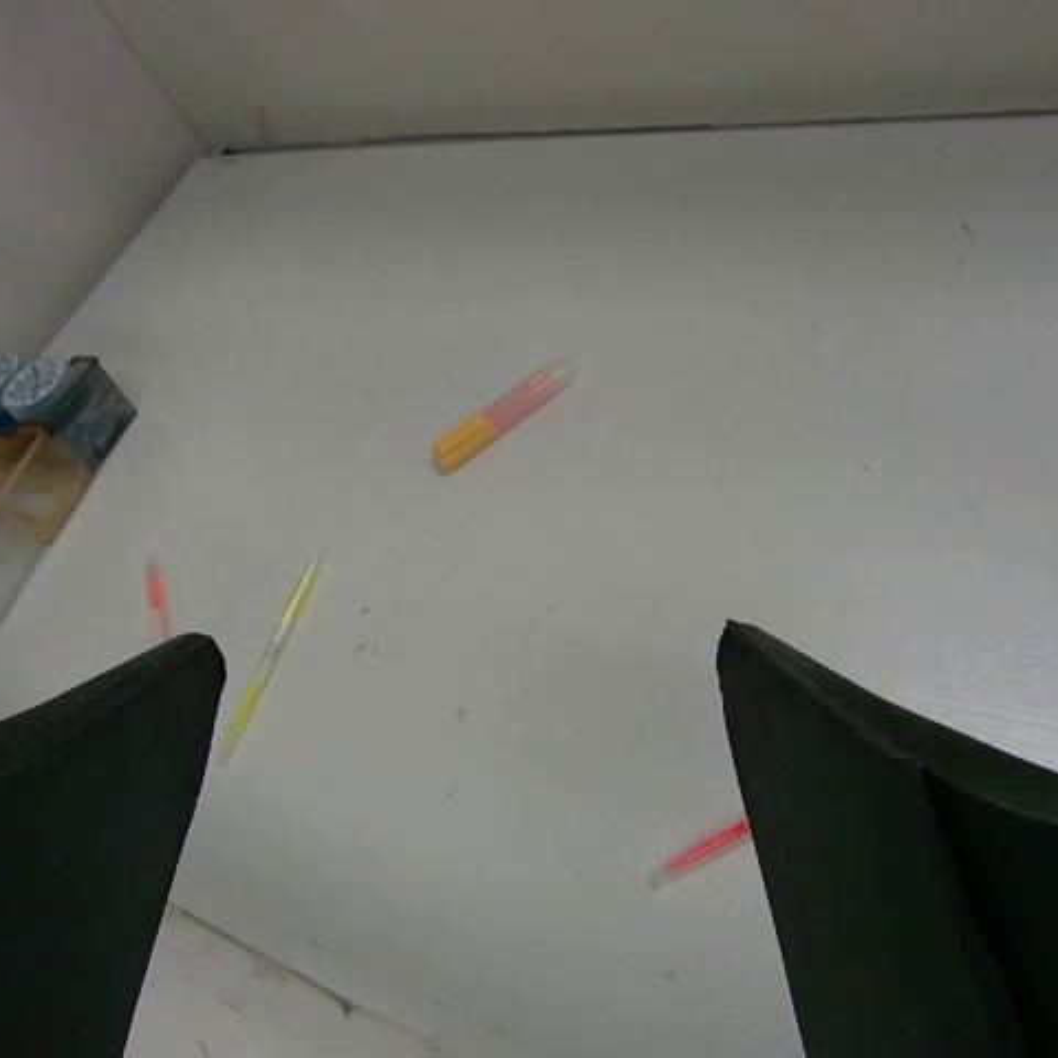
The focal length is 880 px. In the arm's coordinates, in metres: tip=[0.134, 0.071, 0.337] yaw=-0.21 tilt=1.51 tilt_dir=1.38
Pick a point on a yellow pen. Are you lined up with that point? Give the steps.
Yellow pen: pixel (241, 721)
Spot straight below the gripper: (722, 973)
Error right in the image: about -0.279 m
Error up in the image: about 0.163 m
Image right, in the arm's axes = (cos(yaw), sin(yaw)) = (cos(-0.21), sin(-0.21)) = (0.978, -0.208)
Image up, in the arm's axes = (-sin(yaw), cos(yaw)) = (0.208, 0.978)
Move = error right * image right + error up * image up = -0.279 * (0.978, -0.208) + 0.163 * (0.208, 0.978) = (-0.239, 0.217) m
Goal = tip + move = (0.134, 0.071) + (-0.239, 0.217) = (-0.105, 0.288) m
Length of the move = sqrt((-0.239)^2 + 0.217^2) = 0.323 m
Lined up (within 0.02 m)? 0.323 >= 0.02, so no
